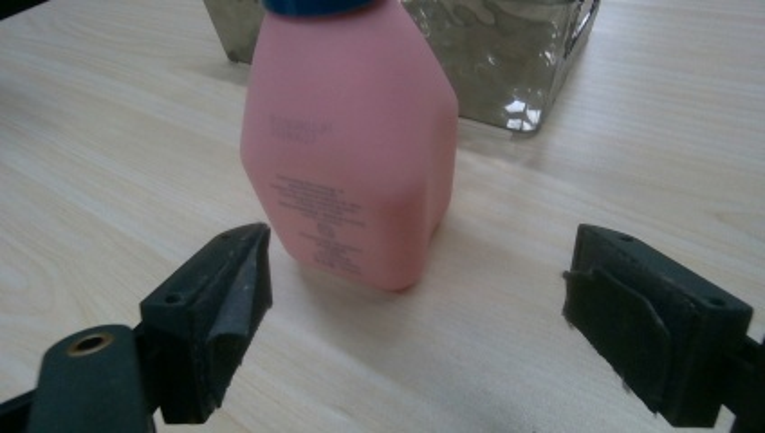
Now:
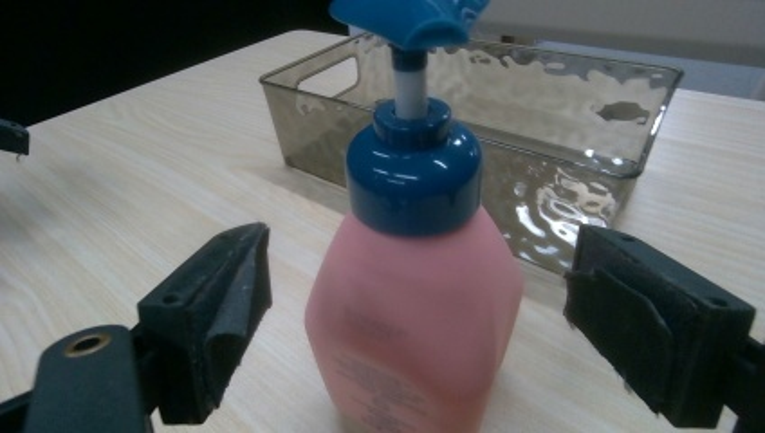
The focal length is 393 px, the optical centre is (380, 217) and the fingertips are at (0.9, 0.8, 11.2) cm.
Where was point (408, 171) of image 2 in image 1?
out of view
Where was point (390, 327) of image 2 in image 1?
[315, 124]
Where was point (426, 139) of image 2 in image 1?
out of view
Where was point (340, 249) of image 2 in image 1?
[260, 57]
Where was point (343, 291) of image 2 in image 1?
[267, 101]
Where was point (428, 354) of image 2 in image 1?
[355, 152]
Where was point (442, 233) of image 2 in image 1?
[353, 10]
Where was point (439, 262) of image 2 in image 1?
[352, 47]
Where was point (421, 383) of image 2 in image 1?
[353, 186]
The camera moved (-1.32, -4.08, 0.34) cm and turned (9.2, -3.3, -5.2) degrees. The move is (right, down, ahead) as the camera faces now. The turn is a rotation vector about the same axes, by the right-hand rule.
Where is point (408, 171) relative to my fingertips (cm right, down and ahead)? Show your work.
Same point in image 1: out of view, so can't triangulate
Estimated depth ≈ 9.5 cm
Right of the camera = (x - centre x) × depth / focal length = (408 - 380) × 9.5 / 393 = 0.7 cm
Down from the camera = (y - centre y) × depth / focal length = (171 - 217) × 9.5 / 393 = -1.1 cm
Offset = (right, down, depth) - fingertips = (0.7, -1.1, 9.5) - (0.9, 0.8, 11.2) = (-0.2, -1.9, -1.7) cm
Between the fingers? no
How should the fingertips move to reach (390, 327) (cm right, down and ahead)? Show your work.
Same point in image 1: (315, 124)
Lens distortion: small
Corrected for the turn = (315, 124) rotated by (-9.2, 3.3, 5.2) degrees = (345, 185)
Shift in y = 185 - 327 = -142 px
Pixels from centre = 185 - 217 = -32 px
Depth = (focal length × move down - pixels from centre × move ahead) / shift = (393 × (-4.08) - (-32) × 0.34) / (-142) = (-1603.44 - (-10.88)) / (-142) = -1592.56 / (-142) = 11.2 cm
Right of the camera = (x - centre x) × depth / focal length = (390 - 380) × 11.2 / 393 = 0.3 cm
Down from the camera = (y - centre y) × depth / focal length = (327 - 217) × 11.2 / 393 = 3.1 cm
Offset = (right, down, depth) - fingertips = (0.3, 3.1, 11.2) - (0.9, 0.8, 11.2) = (-0.6, 2.3, 0.0) cm
Between the fingers? no
